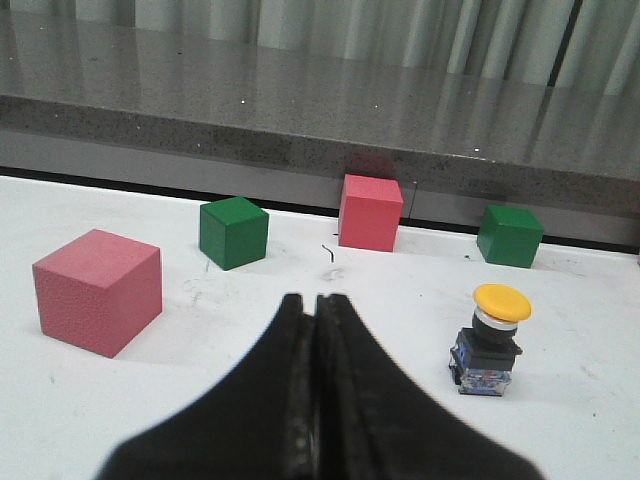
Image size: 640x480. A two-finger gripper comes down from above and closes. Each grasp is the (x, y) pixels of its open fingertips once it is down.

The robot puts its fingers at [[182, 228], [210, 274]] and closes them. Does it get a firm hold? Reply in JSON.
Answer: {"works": false, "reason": "slips"}

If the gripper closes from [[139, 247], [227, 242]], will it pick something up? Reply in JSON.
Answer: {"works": false, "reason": "finger_hits_object"}

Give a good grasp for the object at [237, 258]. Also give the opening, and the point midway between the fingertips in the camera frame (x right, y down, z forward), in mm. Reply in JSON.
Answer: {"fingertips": [[187, 235], [277, 240]], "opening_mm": 85, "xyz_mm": [-84, 19, 473]}

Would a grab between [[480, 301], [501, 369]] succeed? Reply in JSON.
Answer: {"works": true}

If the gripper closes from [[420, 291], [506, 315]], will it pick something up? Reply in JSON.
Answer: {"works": false, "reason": "slips"}

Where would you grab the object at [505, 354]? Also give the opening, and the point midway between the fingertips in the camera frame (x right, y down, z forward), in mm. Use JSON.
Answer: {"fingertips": [[451, 329], [531, 337]], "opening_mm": 58, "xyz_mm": [120, 82, 348]}

